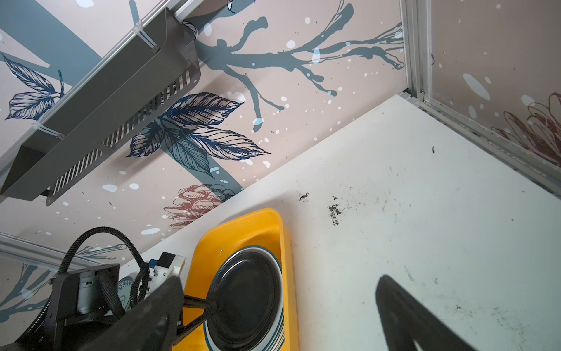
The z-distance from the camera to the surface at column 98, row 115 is 28 centimetres.
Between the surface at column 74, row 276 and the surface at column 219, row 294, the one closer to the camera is the surface at column 74, row 276.
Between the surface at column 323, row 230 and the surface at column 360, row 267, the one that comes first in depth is the surface at column 360, row 267.
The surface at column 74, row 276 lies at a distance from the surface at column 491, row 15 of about 71 centimetres.
